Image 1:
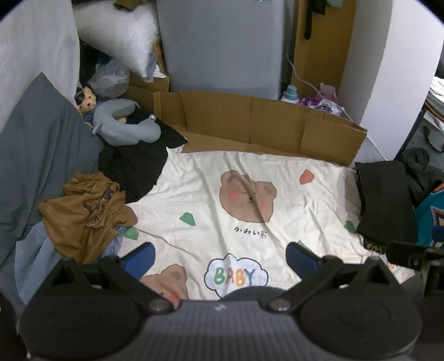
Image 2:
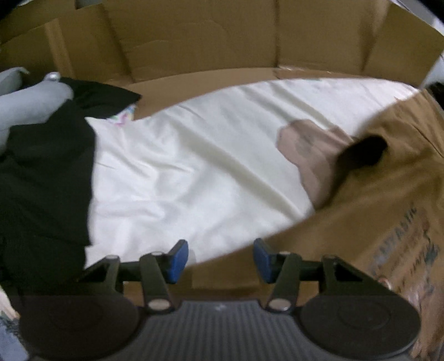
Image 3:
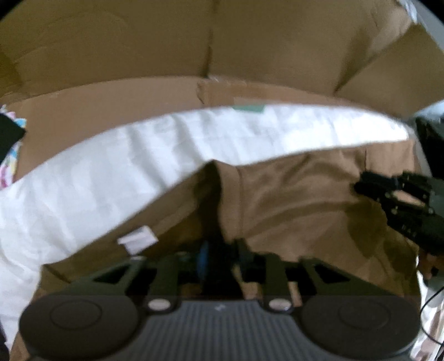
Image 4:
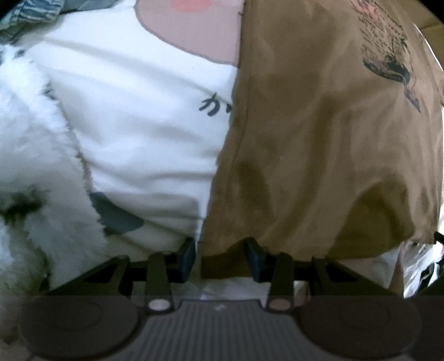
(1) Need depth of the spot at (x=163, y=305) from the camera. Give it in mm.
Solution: Approximately 55 mm
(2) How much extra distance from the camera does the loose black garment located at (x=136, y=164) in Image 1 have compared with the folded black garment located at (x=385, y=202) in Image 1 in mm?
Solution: Approximately 180 mm
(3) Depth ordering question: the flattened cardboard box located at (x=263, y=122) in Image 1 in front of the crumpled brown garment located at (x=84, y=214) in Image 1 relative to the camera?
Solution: No
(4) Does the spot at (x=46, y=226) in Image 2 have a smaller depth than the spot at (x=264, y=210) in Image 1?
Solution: Yes
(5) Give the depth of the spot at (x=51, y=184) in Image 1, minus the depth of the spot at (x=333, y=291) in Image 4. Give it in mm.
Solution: 459 mm
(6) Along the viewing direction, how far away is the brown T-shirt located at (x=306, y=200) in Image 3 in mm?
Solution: Approximately 206 mm
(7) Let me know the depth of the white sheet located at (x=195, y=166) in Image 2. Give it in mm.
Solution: Approximately 210 mm
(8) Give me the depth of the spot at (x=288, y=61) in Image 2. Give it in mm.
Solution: Approximately 319 mm
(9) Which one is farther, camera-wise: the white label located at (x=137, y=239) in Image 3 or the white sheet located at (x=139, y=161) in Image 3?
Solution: The white sheet
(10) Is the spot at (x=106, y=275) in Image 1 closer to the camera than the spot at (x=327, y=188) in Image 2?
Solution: Yes
